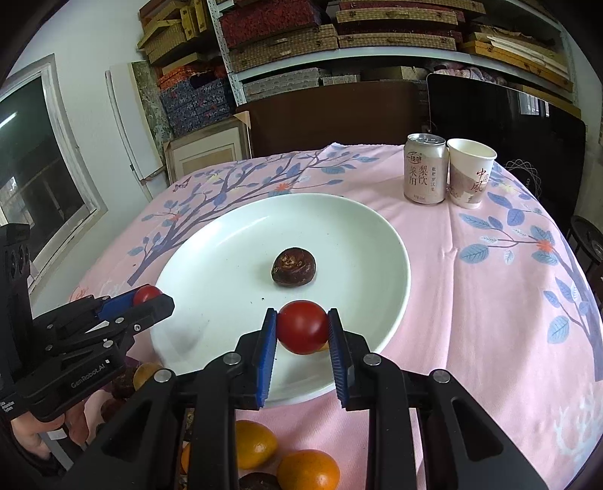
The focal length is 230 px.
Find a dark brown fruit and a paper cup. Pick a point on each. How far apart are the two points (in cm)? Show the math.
Dark brown fruit: at (294, 267), depth ≈ 21.0 cm
Paper cup: at (472, 159), depth ≈ 20.7 cm
Offset in the image plane ≈ 24.8 cm
Depth offset = 21.0 − 20.7 = 0.3 cm
Total distance = √(offset in the image plane² + depth offset²) = √(24.8² + 0.3²) = 24.8 cm
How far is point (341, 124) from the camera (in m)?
0.92
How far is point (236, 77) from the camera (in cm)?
89.0
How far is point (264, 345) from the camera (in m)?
0.09
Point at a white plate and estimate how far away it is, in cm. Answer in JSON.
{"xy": [221, 286], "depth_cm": 24.1}
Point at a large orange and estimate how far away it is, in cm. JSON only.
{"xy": [256, 443], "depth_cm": 10.5}
